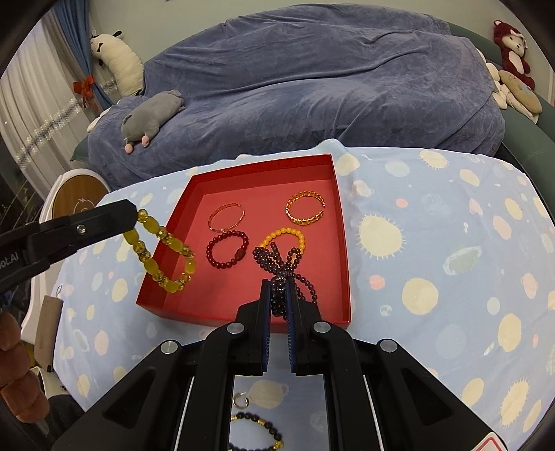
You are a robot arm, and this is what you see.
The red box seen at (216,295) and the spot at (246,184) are one hundred ninety-three millimetres apart.
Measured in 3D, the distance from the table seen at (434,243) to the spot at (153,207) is five hundred sixteen millimetres.
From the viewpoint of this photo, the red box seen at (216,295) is two hundred fifty-four millimetres away.
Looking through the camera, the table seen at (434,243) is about two hundred twenty-seven millimetres away.
